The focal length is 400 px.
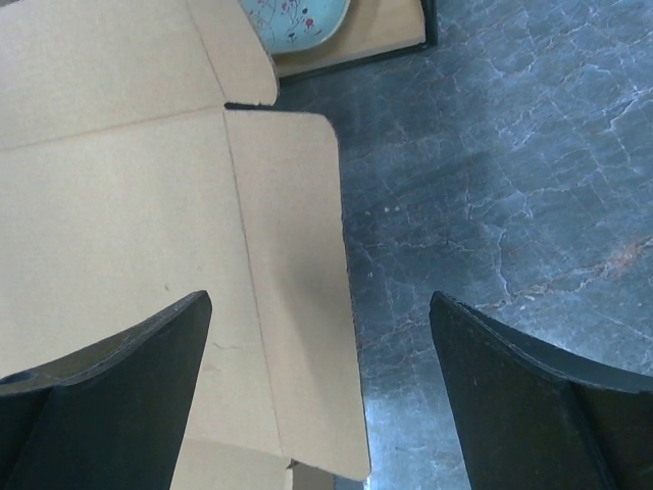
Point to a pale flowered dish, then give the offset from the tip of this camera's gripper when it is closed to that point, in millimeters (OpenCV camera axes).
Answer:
(297,20), offset (-18, -181, 133)

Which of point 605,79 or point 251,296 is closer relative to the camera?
point 251,296

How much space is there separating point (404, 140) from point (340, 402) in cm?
17.6

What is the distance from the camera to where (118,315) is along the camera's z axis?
23.5cm

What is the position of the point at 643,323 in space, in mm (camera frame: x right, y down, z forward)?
(167, 40, 207)

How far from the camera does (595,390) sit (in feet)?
0.198

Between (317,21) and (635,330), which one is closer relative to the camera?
(635,330)

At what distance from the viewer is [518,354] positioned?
8.7 cm

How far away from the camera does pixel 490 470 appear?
97 millimetres

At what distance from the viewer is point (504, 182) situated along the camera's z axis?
0.791 ft

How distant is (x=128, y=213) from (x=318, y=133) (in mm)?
121

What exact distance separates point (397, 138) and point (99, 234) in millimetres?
194

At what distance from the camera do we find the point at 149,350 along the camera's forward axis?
0.098 metres

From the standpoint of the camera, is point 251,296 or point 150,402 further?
point 251,296

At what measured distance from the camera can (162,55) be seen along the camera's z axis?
16.4 cm

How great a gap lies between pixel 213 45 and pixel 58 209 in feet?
0.493

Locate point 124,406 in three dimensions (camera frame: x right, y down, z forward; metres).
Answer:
(-0.043, 0.035, 0.086)

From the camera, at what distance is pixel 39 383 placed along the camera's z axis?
2.75 inches
